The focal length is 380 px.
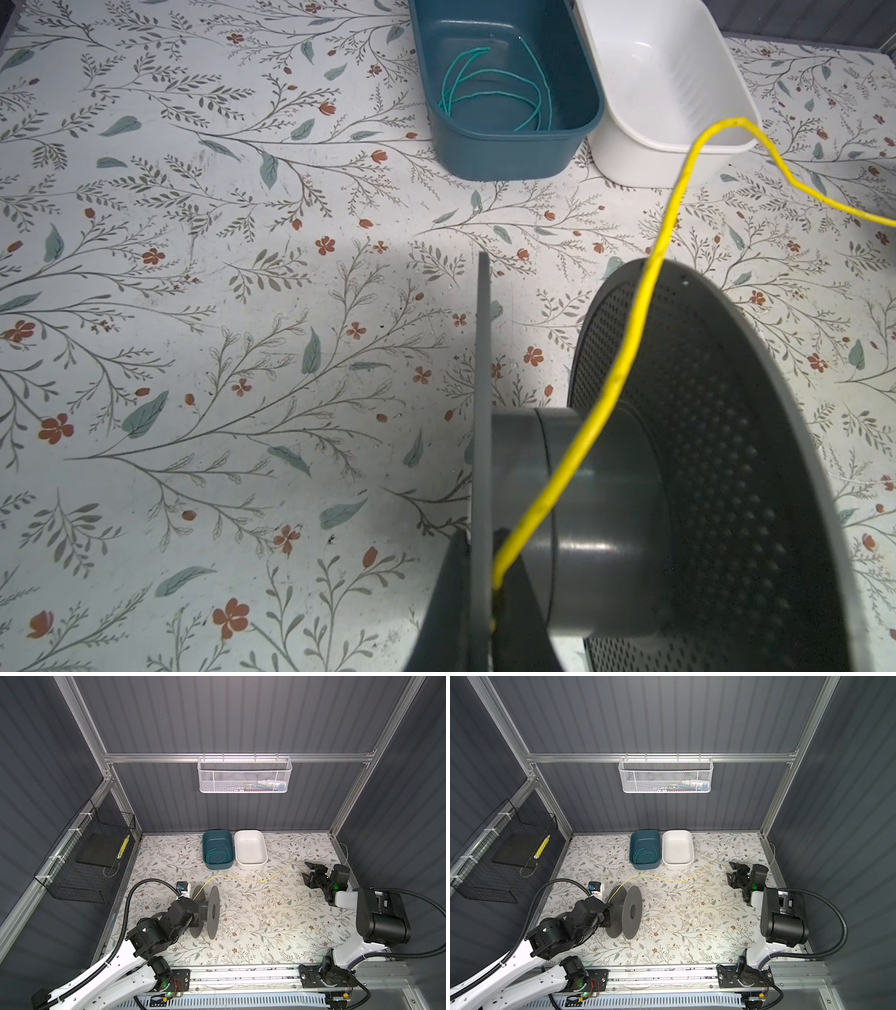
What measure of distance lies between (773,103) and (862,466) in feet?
1.418

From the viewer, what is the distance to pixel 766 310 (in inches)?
13.54

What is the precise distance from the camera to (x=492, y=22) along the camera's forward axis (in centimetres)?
44.4

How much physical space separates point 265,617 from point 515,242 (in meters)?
0.317

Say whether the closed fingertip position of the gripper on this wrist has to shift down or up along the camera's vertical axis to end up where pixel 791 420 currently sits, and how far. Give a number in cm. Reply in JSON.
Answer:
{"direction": "up", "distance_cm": 3.4}

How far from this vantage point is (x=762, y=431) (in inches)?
3.16

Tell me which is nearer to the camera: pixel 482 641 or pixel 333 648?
pixel 482 641

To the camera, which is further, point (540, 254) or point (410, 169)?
point (410, 169)

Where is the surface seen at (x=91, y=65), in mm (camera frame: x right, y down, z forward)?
(-328, -235, 382)

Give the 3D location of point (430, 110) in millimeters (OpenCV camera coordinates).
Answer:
(-12, -176, 318)

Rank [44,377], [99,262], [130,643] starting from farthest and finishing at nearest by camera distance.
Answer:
[99,262], [44,377], [130,643]

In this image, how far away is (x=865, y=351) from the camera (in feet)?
1.101

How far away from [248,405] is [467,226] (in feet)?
0.735

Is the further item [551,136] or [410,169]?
[410,169]

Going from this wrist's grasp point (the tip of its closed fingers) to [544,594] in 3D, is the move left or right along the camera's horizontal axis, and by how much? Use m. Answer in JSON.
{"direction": "right", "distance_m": 0.022}

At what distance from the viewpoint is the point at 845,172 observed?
0.425m

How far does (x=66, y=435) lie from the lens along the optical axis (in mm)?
268

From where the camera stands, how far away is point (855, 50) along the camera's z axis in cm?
54.1

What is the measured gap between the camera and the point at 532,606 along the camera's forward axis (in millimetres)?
69

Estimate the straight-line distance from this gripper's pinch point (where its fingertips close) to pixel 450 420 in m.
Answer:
0.194

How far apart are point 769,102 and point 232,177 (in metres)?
0.642

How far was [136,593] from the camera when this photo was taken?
0.240m

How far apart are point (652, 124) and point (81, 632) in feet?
2.035

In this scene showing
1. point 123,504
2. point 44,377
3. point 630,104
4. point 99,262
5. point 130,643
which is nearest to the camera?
point 130,643

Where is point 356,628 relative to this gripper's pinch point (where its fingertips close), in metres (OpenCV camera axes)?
(-0.062, 0.118, 0.145)

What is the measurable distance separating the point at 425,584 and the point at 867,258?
0.550 metres

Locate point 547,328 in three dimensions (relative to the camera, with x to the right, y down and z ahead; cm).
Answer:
(8.8, -0.6, 32.0)
